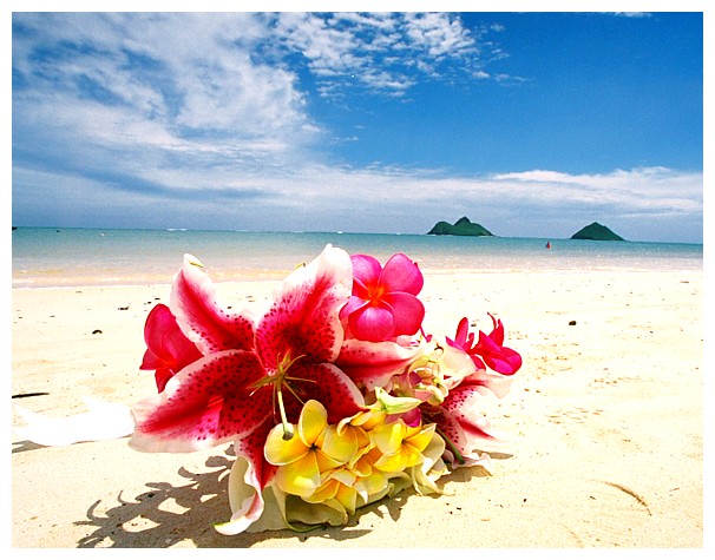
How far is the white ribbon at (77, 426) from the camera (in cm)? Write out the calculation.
Opposite edges: (15, 430), (133, 415)
Real size ≈ 9.5 cm
Apparent size = sqrt((133 - 15)^2 + (430 - 415)^2) = 119 px
Focal length ≈ 590 px
Depth = focal length * real size / apparent size = 590 * 9.5 / 119 = 47.1 cm
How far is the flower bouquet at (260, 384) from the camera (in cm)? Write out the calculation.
Opposite edges: (18, 413), (511, 381)
Real size ≈ 32.9 cm
Apparent size = sqrt((511 - 18)^2 + (413 - 381)^2) = 494 px
Depth = focal length * real size / apparent size = 590 * 32.9 / 494 = 39.3 cm
